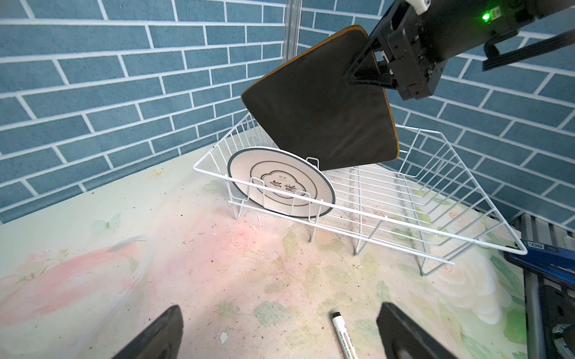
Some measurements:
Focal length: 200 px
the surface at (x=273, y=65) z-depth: 665 millimetres
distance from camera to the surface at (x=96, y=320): 259 millimetres
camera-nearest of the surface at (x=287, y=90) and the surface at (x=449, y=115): the surface at (x=287, y=90)
